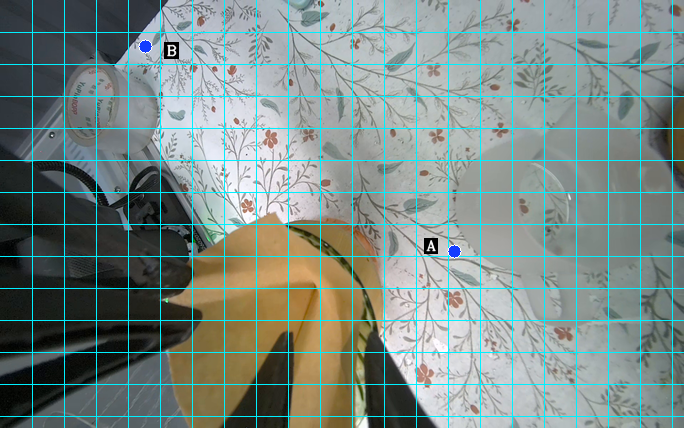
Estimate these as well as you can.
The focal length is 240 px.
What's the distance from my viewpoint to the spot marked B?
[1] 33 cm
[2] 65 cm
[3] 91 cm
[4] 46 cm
1
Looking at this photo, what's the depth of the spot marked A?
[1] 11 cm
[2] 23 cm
2
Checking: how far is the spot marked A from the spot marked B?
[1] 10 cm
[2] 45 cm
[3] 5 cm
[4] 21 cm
2
